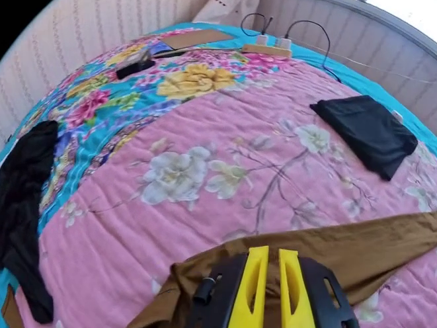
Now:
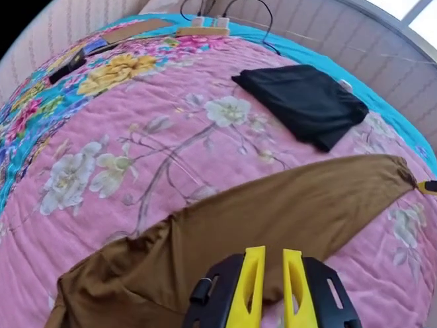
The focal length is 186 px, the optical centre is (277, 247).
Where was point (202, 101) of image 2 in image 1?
[292, 126]
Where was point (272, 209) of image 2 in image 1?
[355, 226]
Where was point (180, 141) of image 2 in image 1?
[284, 161]
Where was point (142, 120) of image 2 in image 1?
[245, 136]
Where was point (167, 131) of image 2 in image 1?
[270, 150]
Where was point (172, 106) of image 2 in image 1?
[269, 128]
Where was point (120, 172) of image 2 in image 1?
[236, 179]
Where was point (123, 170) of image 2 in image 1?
[239, 178]
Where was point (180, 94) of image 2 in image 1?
[272, 116]
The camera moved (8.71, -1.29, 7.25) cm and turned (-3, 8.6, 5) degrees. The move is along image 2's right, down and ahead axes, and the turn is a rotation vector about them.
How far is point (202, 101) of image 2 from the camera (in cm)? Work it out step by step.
Same point in image 1: (292, 126)
Lens distortion: too large to triangulate
Depth by eye ≈ 24.4 cm
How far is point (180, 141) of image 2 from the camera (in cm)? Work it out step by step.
Same point in image 1: (284, 161)
Lens distortion: too large to triangulate
Depth by eye ≈ 21.2 cm
